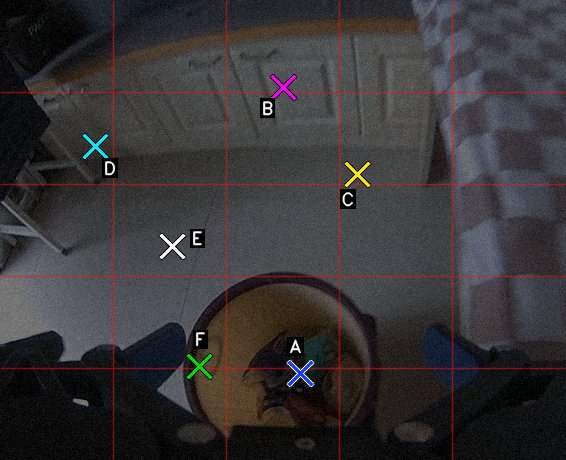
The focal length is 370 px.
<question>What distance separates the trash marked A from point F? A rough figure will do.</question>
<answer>8 inches.</answer>
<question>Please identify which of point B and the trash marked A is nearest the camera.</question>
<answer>The trash marked A.</answer>
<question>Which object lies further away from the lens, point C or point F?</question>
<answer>Point C.</answer>
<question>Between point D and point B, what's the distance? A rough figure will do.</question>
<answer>35 inches.</answer>
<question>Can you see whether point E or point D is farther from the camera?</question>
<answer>Point D.</answer>
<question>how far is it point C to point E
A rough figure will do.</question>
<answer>25 inches.</answer>
